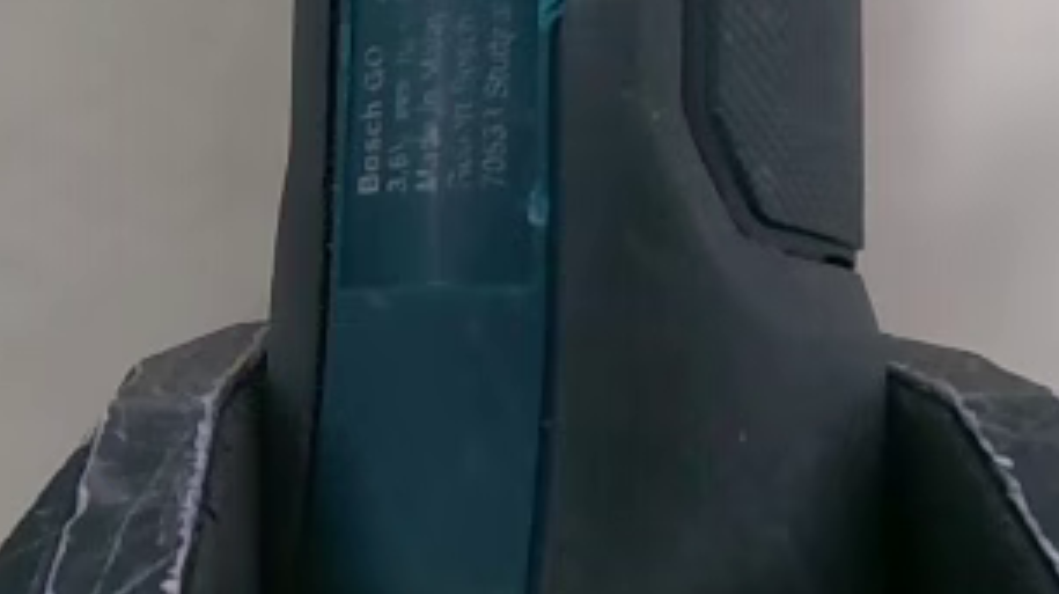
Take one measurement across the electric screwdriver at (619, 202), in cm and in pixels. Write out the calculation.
True size ≈ 3.3 cm
Opposite edges: (284, 208), (860, 199)
Size in the image = √((860 - 284)² + (208 - 199)²) = 576 px
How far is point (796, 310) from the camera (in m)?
0.075
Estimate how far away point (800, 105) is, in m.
0.077
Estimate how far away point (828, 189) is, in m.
0.078
